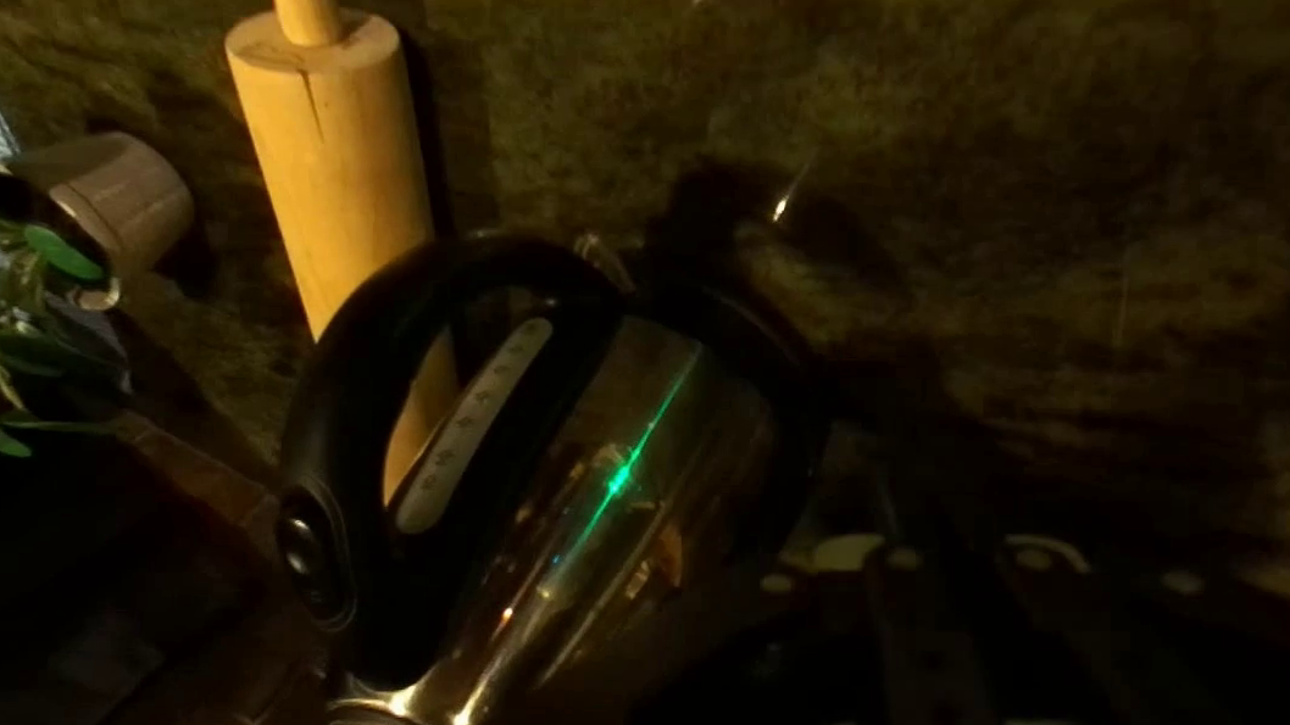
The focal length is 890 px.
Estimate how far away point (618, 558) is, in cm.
33.3
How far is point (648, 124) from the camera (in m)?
0.357
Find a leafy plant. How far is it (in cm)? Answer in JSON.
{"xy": [16, 336], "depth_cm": 45.1}
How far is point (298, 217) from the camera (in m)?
0.373
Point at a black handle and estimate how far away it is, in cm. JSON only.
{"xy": [379, 583], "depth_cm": 26.0}
